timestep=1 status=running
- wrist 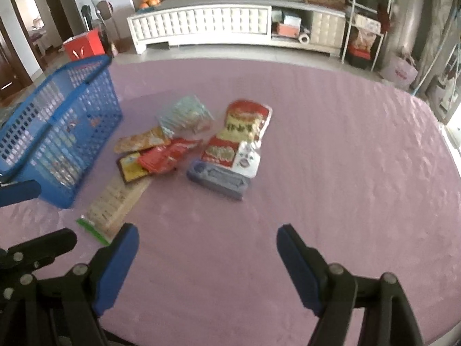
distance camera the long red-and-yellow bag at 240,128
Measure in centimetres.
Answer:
Roughly 30.4 centimetres.
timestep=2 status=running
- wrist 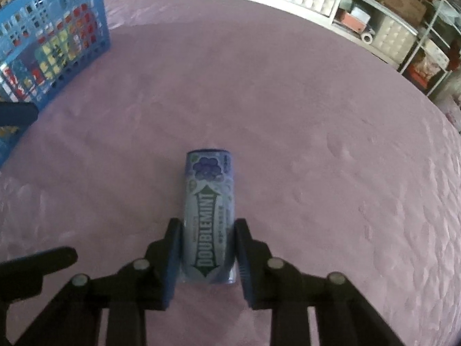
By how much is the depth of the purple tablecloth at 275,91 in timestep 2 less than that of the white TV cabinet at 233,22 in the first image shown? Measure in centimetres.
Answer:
110.5 centimetres.
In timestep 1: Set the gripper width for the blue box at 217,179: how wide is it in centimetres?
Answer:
Roughly 3.2 centimetres.
